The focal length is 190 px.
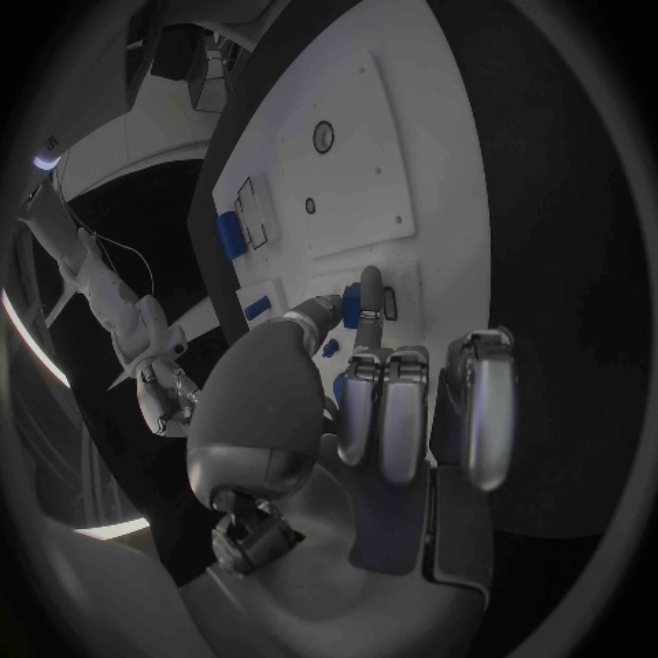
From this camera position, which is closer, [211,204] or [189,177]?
[211,204]

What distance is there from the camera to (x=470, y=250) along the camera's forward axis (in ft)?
0.315

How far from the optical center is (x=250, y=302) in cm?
30.3

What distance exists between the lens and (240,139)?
0.181 metres

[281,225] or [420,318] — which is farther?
[281,225]

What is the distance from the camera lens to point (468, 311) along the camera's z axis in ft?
0.366

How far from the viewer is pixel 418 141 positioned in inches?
3.46

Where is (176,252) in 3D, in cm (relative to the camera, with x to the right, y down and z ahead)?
(-114.5, -46.7, 103.4)

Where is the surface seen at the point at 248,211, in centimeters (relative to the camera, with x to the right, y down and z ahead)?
(-10.4, -12.1, 20.1)

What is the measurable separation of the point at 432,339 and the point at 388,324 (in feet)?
0.125

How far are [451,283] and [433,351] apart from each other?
0.163 feet

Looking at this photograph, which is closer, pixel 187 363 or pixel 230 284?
pixel 230 284

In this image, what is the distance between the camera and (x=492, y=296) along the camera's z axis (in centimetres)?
9.8

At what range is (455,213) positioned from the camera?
0.306ft

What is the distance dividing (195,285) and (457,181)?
1596 mm

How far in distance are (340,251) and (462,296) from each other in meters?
0.101

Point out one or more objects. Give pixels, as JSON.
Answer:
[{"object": "peg", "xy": [351, 303]}]

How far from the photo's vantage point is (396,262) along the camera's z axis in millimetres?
130
